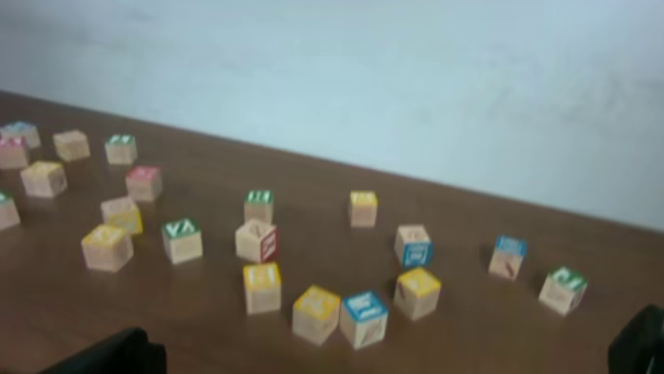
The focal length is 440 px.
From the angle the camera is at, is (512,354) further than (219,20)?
No

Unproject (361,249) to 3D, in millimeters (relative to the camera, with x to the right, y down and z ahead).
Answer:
(35, 72, 504)

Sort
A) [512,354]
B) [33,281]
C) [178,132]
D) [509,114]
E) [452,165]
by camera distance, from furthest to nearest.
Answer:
[178,132], [452,165], [509,114], [33,281], [512,354]

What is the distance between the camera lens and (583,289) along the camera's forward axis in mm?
426

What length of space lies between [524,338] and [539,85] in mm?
339

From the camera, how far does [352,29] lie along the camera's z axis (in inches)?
24.16

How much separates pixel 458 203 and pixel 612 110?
0.771 ft

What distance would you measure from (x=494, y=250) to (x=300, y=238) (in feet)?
0.724

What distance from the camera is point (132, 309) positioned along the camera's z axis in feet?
1.314

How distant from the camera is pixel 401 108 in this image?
639mm

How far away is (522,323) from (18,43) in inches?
36.03

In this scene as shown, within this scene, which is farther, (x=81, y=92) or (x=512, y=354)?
(x=81, y=92)

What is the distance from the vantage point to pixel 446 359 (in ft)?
1.204

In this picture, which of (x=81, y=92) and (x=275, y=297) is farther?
(x=81, y=92)

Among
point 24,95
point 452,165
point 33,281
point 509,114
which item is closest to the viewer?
point 33,281

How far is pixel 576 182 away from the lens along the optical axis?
59.9 cm

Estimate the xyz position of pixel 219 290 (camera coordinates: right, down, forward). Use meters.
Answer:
(-0.107, 0.100, 0.429)

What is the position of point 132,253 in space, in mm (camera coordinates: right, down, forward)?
(-204, 68, 467)

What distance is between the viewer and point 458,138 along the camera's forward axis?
2.069 ft

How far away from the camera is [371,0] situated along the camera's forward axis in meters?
0.590

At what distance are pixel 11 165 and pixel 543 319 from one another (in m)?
0.679

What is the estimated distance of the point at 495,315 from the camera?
1.371ft

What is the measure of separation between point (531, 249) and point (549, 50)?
0.255 meters
